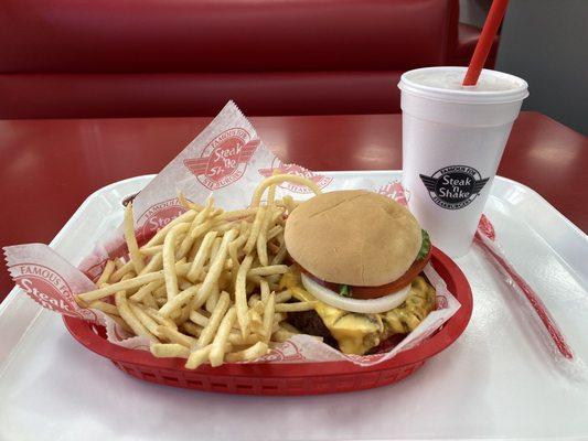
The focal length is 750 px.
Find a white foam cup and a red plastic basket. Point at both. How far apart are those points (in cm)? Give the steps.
White foam cup: pixel (453, 147), depth ~ 51.2 cm
Red plastic basket: pixel (278, 370), depth ~ 41.8 cm
Offset across the image ~ 17.9 cm
Depth offset = 51.2 - 41.8 = 9.4 cm
Distance = sqrt(offset across the image**2 + depth offset**2) = sqrt(17.9**2 + 9.4**2) = 20.2 cm
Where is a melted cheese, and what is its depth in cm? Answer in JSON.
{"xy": [367, 324], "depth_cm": 44.3}
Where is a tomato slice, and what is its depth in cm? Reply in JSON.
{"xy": [384, 287], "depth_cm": 45.2}
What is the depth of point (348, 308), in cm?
44.7
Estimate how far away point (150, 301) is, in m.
0.460
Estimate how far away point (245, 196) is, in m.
0.585
